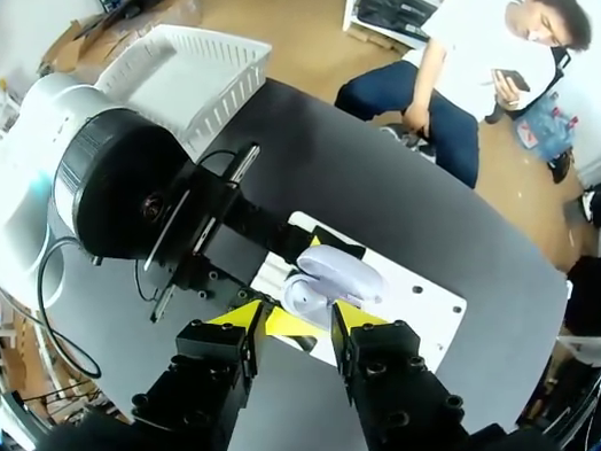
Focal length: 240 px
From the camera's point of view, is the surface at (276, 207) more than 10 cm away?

Yes.

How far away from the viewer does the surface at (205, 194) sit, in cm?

Roughly 13.4 cm from the viewpoint.

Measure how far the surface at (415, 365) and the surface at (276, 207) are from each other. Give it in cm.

I'd say 28.4 cm.

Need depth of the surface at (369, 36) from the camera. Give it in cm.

It's about 135.1 cm away.

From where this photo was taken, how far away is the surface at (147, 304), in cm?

29.7 cm from the camera.

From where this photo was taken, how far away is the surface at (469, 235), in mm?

Somewhere near 325 mm.

